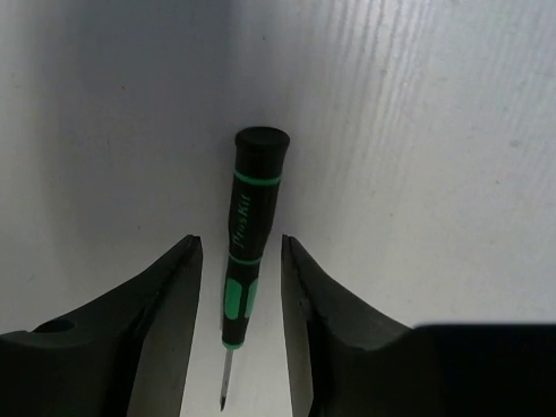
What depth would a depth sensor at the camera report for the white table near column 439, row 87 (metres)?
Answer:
0.145 meters.
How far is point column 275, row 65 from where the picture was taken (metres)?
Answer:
0.140 meters.
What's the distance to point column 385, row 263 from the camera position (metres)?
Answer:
0.180 meters.
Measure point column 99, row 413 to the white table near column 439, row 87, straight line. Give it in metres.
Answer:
0.133 meters.
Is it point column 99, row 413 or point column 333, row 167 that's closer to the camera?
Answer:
Point column 99, row 413.
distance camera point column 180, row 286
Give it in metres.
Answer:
0.110 meters.
